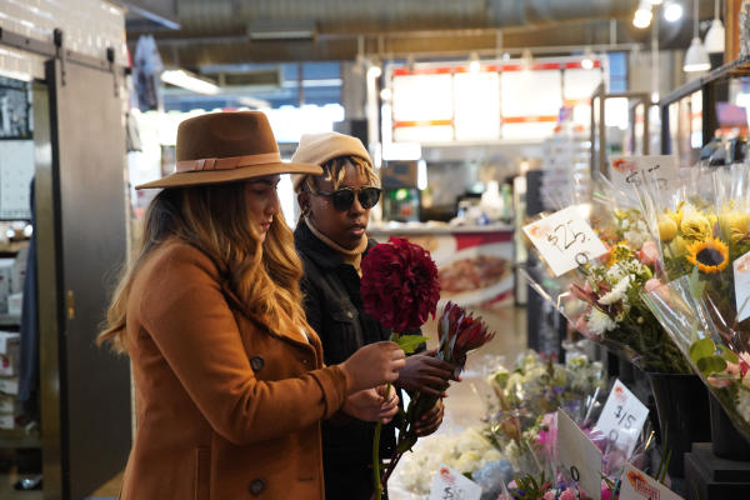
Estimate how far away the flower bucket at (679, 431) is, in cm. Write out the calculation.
Endpoints: (664, 373), (681, 478)
True span ≈ 22.6 cm
Span in pixels = √((681 − 664)² + (478 − 373)²) = 106 px
Focal length ≈ 830 px
Depth = focal length × true span / span in pixels = 830 × 22.6 / 106 = 177.0 cm
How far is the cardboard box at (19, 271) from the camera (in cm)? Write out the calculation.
Endpoints: (22, 248), (15, 293)
True span ≈ 25.0 cm
Span in pixels = √((22 − 15)² + (293 − 248)²) = 46 px
Depth = focal length × true span / span in pixels = 830 × 25.0 / 46 = 451.1 cm
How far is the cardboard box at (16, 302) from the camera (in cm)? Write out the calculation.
Endpoints: (15, 293), (14, 315)
True span ≈ 12.1 cm
Span in pixels = √((15 − 14)² + (315 − 293)²) = 22 px
Depth = focal length × true span / span in pixels = 830 × 12.1 / 22 = 456.5 cm
